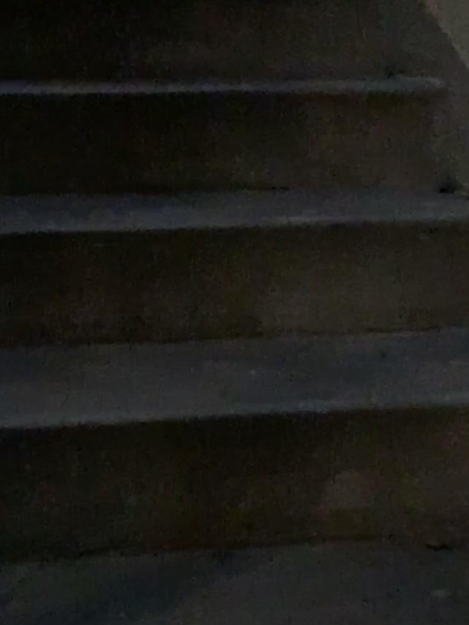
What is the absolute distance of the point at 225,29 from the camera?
2252mm

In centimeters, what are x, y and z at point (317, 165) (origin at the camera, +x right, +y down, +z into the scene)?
(14, -25, 198)

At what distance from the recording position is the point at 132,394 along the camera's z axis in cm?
145

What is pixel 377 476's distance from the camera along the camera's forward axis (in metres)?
1.45

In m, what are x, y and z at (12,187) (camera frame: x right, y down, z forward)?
(-0.36, -0.21, 1.88)

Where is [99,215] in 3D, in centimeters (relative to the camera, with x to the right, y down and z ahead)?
(-20, -15, 172)

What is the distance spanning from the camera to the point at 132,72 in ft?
6.85

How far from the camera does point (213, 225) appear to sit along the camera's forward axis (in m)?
1.70

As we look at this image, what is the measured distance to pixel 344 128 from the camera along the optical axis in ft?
6.67

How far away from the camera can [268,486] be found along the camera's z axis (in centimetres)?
142

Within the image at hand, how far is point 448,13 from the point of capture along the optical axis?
2.04 m

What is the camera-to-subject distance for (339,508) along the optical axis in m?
1.44
